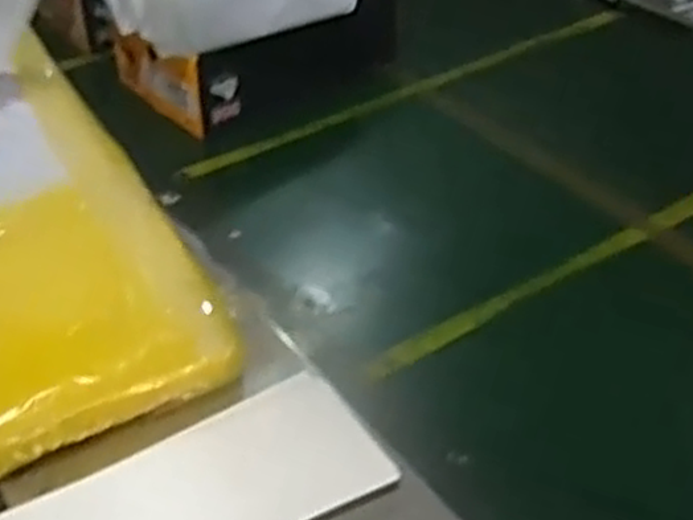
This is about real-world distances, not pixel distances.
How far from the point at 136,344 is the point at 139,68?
556 millimetres

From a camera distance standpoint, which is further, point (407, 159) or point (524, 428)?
point (407, 159)

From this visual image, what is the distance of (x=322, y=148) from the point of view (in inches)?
46.48

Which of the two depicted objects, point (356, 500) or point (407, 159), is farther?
point (407, 159)

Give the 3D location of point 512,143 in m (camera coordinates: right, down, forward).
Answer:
(0.206, -0.146, 1.227)

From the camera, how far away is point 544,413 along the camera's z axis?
0.90m

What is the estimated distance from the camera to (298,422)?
74.3 centimetres

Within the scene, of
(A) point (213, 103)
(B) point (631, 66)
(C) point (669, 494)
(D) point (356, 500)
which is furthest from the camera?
(B) point (631, 66)

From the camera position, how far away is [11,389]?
70.2 centimetres

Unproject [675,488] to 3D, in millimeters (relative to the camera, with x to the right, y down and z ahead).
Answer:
(281, 198, 853)

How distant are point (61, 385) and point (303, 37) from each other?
0.61 meters

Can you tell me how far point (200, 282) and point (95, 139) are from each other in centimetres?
27.4

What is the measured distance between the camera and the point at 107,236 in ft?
2.80

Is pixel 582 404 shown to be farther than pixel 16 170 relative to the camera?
No

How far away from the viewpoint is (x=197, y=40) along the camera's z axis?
107.2 centimetres

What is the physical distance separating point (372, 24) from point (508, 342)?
19.65 inches

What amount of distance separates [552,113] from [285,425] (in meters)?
0.67

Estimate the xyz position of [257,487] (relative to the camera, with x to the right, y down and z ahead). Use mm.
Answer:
(-65, 166, 689)

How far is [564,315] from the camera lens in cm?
90.8

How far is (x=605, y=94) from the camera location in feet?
4.10

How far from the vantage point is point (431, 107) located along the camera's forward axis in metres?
1.23

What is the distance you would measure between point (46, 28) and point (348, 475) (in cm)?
94.6

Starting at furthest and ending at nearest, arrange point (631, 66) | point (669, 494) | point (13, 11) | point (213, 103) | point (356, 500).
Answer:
point (631, 66) → point (213, 103) → point (13, 11) → point (669, 494) → point (356, 500)
